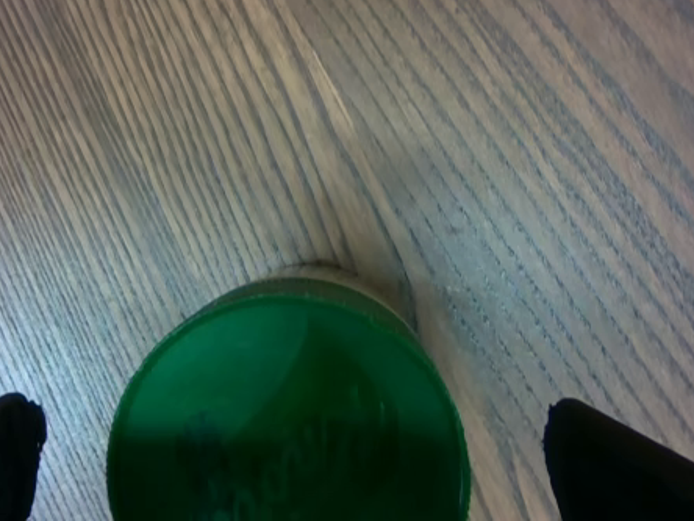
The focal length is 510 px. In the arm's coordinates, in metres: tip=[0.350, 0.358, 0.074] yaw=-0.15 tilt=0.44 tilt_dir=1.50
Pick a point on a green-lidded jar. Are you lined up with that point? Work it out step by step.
Green-lidded jar: pixel (285, 404)
Going straight down, the gripper lands at: (302, 423)
Error right in the image ~ -0.003 m
Error up in the image ~ 0.006 m
Image right, in the arm's axes = (cos(yaw), sin(yaw)) = (cos(-0.15), sin(-0.15)) = (0.989, -0.149)
Image up, in the arm's axes = (-sin(yaw), cos(yaw)) = (0.149, 0.989)
Move = error right * image right + error up * image up = -0.003 * (0.989, -0.149) + 0.006 * (0.149, 0.989) = (-0.002, 0.006) m
Goal = tip + move = (0.350, 0.358) + (-0.002, 0.006) = (0.348, 0.364) m
Length of the move = sqrt((-0.002)**2 + 0.006**2) = 0.006 m
Lined up (within 0.02 m)? 0.006 < 0.02, so yes
